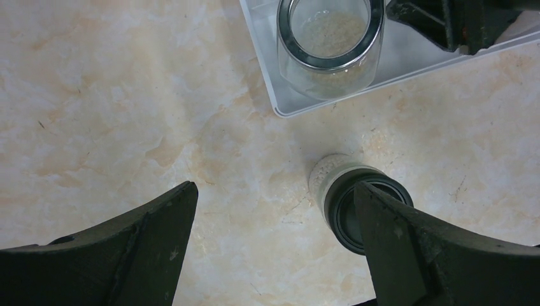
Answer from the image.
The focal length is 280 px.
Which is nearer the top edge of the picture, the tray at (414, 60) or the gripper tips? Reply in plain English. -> The tray at (414, 60) is closer to the top edge than the gripper tips.
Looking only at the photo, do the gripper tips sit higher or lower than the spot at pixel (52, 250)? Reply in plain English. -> In the photo, the gripper tips appear higher than the spot at pixel (52, 250).
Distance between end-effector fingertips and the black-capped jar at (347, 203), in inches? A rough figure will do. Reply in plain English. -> Distance from the fingertips to the black-capped jar at (347, 203): 3 inches.
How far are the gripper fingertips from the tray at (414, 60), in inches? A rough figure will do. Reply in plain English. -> From the fingertips, the distance to the tray at (414, 60) comes to 9 inches.
